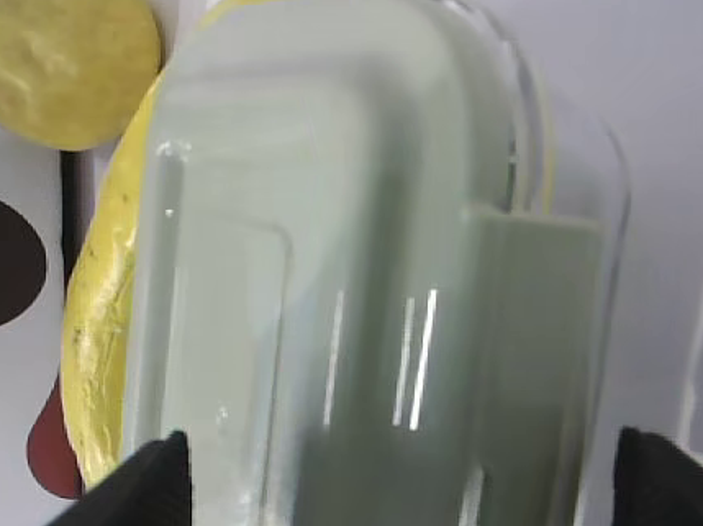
Measured from the fingertips, the banana located at x=97, y=312 is 16.0 cm away.
The gap between the jaw tips and the green lid located at x=369, y=279 is about 3.6 cm.
